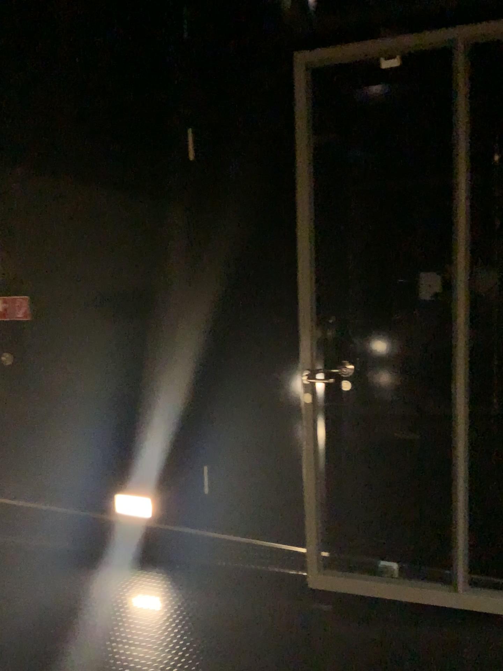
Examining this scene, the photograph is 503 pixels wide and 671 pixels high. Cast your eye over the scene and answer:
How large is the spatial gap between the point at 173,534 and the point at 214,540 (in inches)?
11.2

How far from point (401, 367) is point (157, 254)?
145 cm

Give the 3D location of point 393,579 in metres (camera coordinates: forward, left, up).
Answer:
(2.66, -0.68, -1.20)

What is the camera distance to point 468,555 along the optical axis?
98.5 inches

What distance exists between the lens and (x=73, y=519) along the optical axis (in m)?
3.62

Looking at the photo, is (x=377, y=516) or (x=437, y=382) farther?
(x=377, y=516)

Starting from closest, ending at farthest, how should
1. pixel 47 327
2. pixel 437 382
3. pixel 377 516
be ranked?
pixel 437 382
pixel 377 516
pixel 47 327

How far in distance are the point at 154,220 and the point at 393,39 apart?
59.5 inches

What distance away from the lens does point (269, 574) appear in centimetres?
292

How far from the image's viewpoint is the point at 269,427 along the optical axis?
2984mm

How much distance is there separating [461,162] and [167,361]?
1.84m

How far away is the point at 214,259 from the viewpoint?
3.02m

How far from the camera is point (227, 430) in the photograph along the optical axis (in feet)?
10.2

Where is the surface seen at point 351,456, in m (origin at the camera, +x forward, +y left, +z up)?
(2.81, -0.51, -0.64)

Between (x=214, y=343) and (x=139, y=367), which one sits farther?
(x=139, y=367)

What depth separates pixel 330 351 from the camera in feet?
9.10

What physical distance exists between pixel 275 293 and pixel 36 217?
5.34 ft

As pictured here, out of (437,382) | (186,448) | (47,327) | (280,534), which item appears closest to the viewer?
(437,382)

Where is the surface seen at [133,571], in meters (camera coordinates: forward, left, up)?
(3.17, 0.66, -1.38)

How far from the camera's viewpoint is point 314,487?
9.50 feet

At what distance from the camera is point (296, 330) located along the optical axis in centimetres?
284

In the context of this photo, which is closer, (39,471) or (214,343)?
(214,343)

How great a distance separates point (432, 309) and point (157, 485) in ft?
6.14
